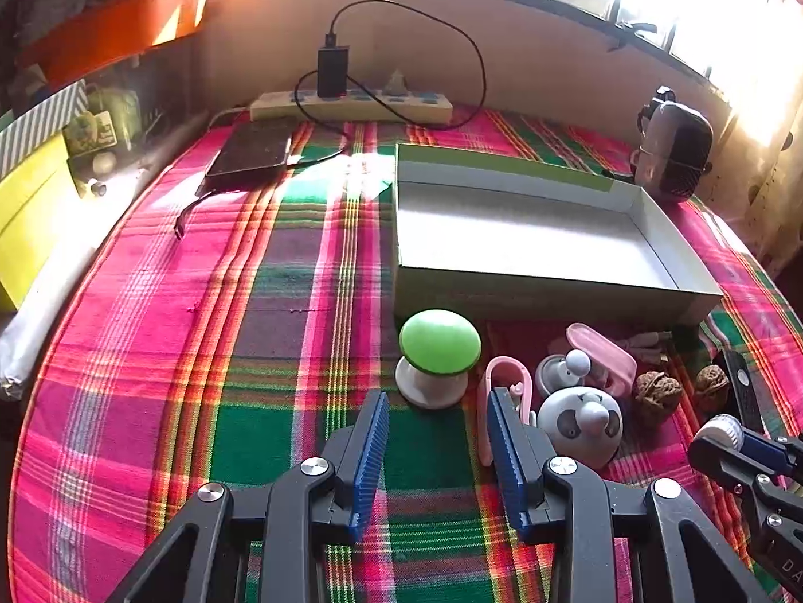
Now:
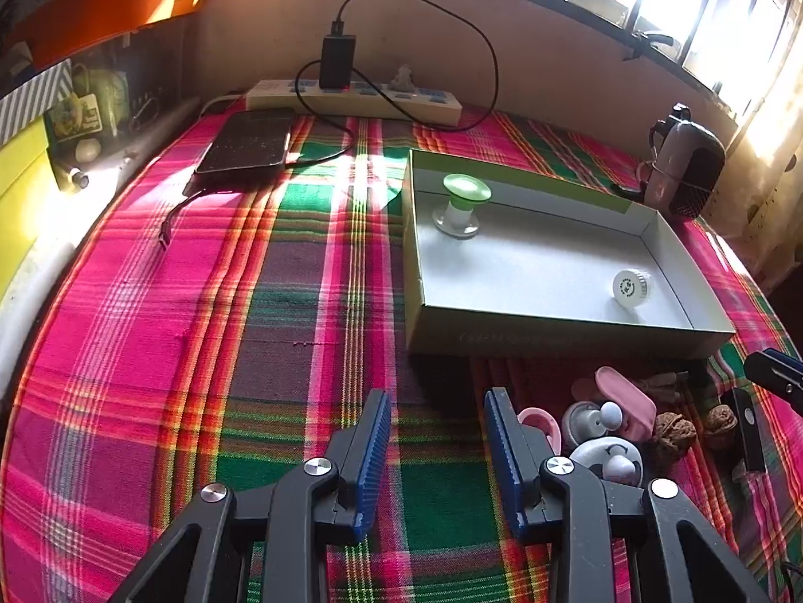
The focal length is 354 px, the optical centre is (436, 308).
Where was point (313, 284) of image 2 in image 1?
[310, 262]
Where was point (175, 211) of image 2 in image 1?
[188, 209]
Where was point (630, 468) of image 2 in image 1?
[603, 413]
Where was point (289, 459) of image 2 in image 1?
[281, 406]
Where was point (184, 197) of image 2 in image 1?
[196, 198]
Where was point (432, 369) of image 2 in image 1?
hidden
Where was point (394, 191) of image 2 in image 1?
[386, 183]
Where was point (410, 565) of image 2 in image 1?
[386, 504]
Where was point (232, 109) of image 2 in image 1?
[238, 121]
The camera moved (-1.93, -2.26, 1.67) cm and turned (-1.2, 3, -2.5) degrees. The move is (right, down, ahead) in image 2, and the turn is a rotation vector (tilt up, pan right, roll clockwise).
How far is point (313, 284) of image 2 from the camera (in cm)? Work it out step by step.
In image 1: (310, 262)
Lens distortion: small
Corrected for the turn = (310, 262) rotated by (1.2, -3, 2.5) degrees = (291, 247)
Parallax in y = 247 - 284 = -37 px
Pixels from centre = 247 - 308 = -61 px
Depth = (focal length * move down - pixels from centre * move ahead) / parallax = (354 * (-2.26) - (-61) * 1.67) / (-37) = (-800.04 - (-101.87)) / (-37) = -698.17 / (-37) = 18.9 cm
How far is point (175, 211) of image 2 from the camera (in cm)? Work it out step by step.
In image 1: (188, 209)
Lens distortion: too large to triangulate
Estimated depth: about 18.7 cm
